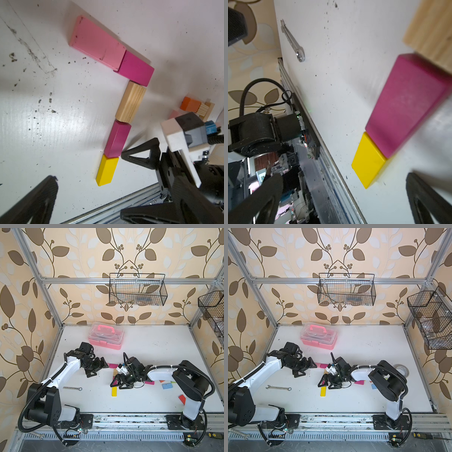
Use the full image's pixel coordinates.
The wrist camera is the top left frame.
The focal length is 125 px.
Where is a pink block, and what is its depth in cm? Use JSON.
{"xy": [97, 41], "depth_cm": 13.3}
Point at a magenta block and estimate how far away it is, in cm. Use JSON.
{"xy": [135, 69], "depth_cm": 17.3}
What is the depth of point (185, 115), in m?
0.17
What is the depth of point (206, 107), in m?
0.34
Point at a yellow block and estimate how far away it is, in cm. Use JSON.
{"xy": [107, 170], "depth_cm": 22.9}
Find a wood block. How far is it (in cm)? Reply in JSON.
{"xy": [130, 101], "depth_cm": 19.4}
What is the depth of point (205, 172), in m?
0.19
